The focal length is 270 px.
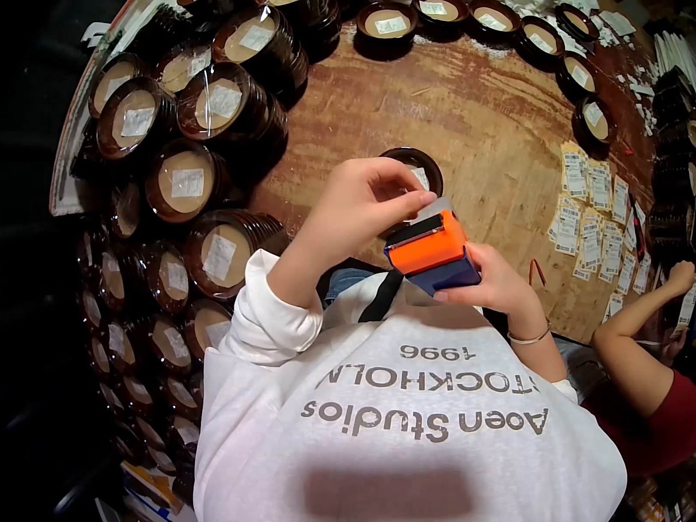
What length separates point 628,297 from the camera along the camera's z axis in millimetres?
481

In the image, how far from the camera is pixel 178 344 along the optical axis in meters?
0.487

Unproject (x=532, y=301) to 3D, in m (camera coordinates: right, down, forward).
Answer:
(0.203, 0.045, 0.242)

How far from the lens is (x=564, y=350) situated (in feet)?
1.608

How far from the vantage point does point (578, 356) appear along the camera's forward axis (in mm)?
460

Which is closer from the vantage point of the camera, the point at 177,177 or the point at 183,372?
the point at 177,177

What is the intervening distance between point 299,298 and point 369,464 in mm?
159

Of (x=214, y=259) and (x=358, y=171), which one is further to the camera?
(x=214, y=259)

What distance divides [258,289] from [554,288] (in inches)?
26.78

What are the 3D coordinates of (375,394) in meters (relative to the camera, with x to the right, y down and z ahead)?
(0.020, 0.110, 0.201)

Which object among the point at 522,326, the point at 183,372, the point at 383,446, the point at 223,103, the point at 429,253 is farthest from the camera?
the point at 183,372

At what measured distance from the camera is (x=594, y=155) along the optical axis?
1.498ft

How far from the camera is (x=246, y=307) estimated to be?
0.241m

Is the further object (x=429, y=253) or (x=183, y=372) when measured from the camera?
(x=183, y=372)

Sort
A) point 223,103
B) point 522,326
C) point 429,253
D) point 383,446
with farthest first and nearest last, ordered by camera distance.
point 223,103 → point 522,326 → point 429,253 → point 383,446

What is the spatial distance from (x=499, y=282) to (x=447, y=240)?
0.095 m

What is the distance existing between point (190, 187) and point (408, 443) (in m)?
0.494

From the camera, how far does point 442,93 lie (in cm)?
51.2

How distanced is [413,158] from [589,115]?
1.806ft

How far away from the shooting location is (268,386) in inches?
9.03

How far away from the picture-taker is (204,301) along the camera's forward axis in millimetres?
422

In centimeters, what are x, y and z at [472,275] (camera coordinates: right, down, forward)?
(12.5, 1.5, 24.8)

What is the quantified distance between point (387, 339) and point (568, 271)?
0.592 m
